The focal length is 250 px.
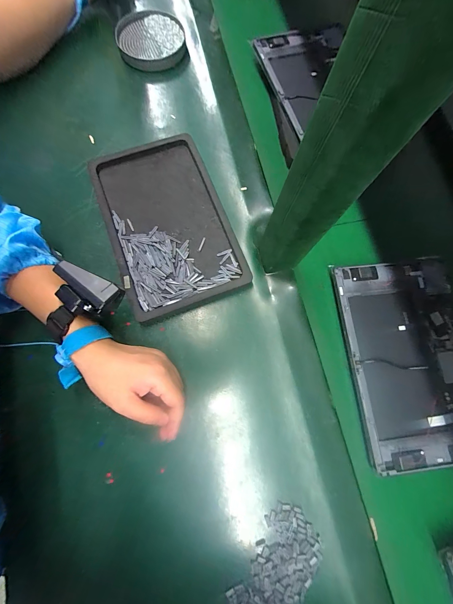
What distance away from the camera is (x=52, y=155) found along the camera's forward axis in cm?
37.8

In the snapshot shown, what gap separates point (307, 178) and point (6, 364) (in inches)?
14.95

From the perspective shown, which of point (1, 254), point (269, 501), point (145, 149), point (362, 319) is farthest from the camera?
point (145, 149)

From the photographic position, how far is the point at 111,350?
0.269 metres

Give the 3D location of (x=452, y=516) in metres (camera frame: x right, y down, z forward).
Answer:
(0.256, 0.243, 0.288)

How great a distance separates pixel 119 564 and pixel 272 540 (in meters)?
0.171

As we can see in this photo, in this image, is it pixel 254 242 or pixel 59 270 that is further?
pixel 254 242

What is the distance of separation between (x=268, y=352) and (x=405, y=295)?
207mm

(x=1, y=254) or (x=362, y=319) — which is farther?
(x=362, y=319)

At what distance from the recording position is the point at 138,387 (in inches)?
10.04

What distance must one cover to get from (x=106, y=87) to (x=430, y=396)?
661mm

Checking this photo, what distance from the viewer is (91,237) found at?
358mm

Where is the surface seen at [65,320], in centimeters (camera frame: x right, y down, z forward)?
(-16.9, 1.9, 26.6)

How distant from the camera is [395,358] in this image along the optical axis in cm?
32.8

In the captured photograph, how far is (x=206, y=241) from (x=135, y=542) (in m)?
0.365

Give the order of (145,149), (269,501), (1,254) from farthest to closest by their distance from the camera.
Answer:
(145,149), (269,501), (1,254)

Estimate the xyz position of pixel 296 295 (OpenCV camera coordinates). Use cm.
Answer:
(9.3, -0.9, 33.9)

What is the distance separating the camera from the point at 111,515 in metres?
0.288

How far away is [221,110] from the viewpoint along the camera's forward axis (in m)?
0.407

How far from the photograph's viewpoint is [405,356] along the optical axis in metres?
0.330

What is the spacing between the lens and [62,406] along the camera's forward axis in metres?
0.308

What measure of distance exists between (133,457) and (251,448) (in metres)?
0.138

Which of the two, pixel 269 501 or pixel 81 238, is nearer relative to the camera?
pixel 269 501
